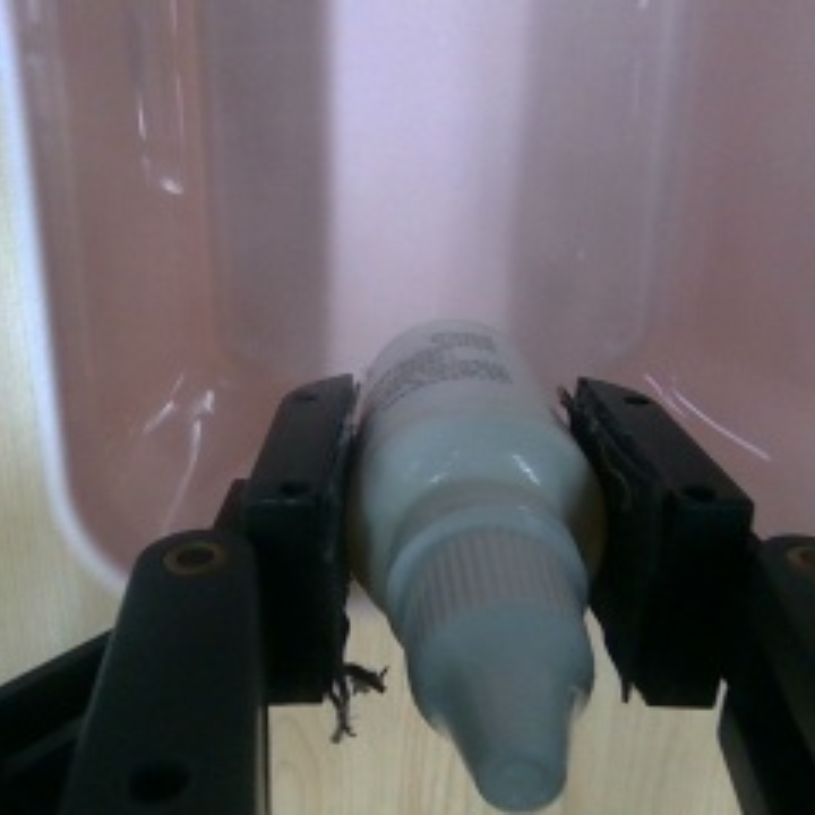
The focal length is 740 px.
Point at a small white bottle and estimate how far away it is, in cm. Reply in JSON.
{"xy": [477, 517], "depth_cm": 7.3}
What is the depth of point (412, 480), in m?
0.080
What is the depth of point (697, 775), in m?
0.311
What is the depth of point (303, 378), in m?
0.243
